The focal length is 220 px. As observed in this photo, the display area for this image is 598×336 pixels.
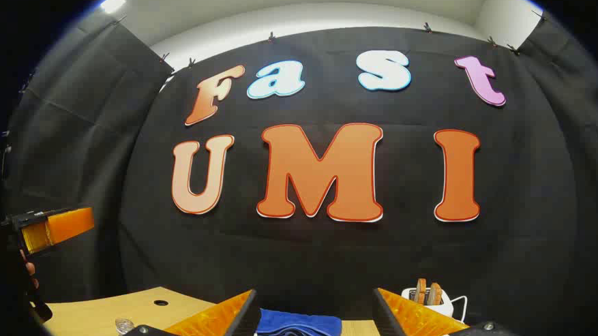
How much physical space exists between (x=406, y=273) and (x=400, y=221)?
0.166 m

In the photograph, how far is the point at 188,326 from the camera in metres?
0.070

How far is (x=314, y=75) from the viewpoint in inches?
28.28

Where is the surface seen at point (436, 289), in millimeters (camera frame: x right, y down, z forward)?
(295, 288, 330)

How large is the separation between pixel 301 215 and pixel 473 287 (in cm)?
57.3

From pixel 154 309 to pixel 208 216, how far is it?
16.57 inches

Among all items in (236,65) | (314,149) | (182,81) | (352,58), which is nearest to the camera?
(314,149)

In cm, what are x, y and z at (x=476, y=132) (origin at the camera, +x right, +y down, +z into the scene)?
(52.4, -14.7, 49.1)

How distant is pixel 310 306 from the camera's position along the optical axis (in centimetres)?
50.9

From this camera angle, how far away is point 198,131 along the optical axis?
2.541 ft

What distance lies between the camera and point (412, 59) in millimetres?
638

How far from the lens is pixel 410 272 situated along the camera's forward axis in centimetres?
45.4

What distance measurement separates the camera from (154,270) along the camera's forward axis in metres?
0.634

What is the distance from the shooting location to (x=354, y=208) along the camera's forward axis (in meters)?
0.534

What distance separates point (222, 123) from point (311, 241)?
0.550m

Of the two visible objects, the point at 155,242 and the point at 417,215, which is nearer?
the point at 417,215

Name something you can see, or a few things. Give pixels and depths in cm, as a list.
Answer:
- white toaster [428, 297]: 35.4 cm
- folded blue cloth [299, 326]: 40.2 cm
